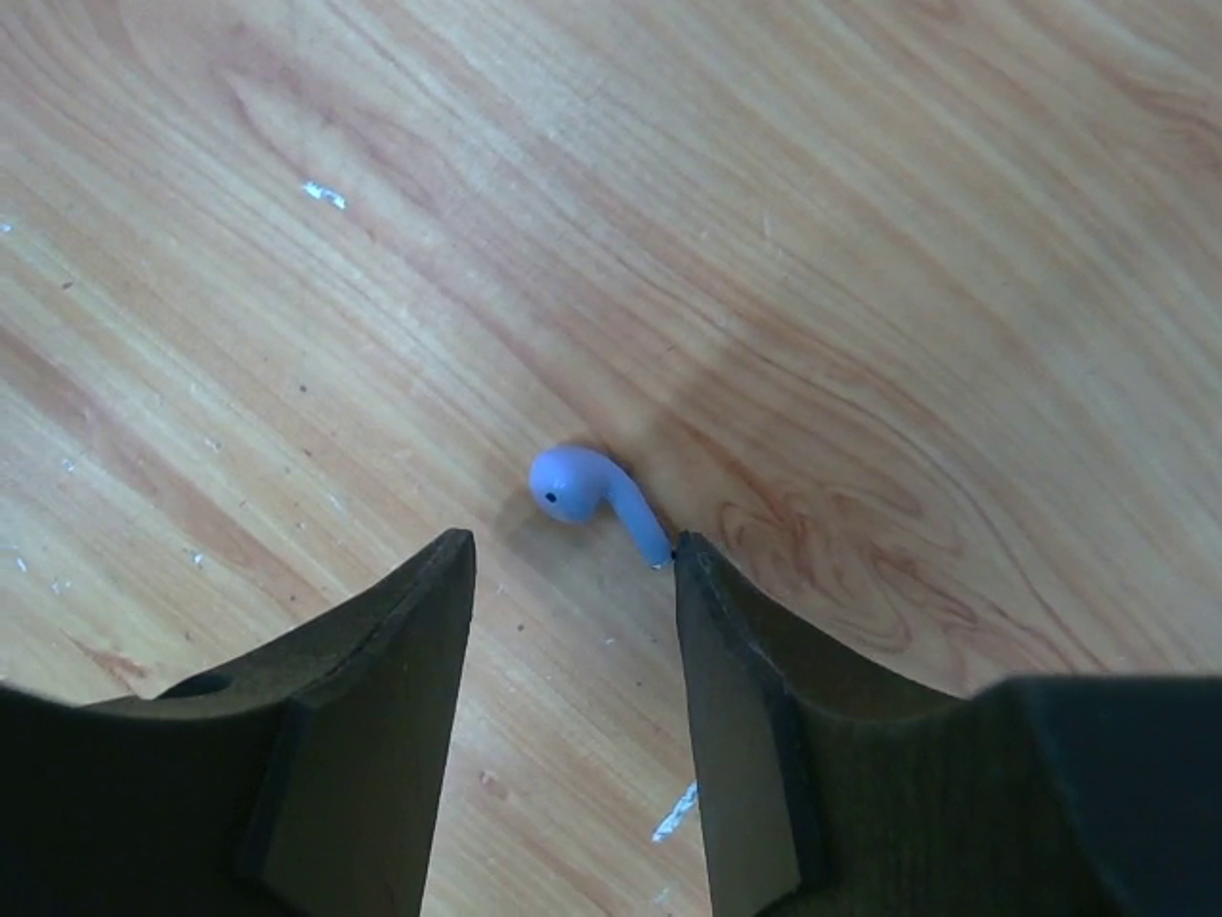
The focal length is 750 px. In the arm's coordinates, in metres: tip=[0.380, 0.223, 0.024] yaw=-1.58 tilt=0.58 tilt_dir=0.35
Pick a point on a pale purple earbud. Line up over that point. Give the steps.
Pale purple earbud: pixel (575, 478)
Spot straight below the gripper: (582, 535)
Offset right in the image ~ 0.000 m
Offset up in the image ~ 0.015 m
Image right, in the arm's axes = (cos(yaw), sin(yaw)) = (cos(-1.58), sin(-1.58)) = (-0.009, -1.000)
Image up, in the arm's axes = (-sin(yaw), cos(yaw)) = (1.000, -0.009)
Move = offset right * image right + offset up * image up = 0.000 * (-0.009, -1.000) + 0.015 * (1.000, -0.009) = (0.015, 0.000) m
Target = tip + move = (0.380, 0.223) + (0.015, 0.000) = (0.395, 0.223) m
Length of the move = sqrt(0.015**2 + 0.000**2) = 0.015 m
Lined up already (within 0.02 m)? 0.015 < 0.02, so yes
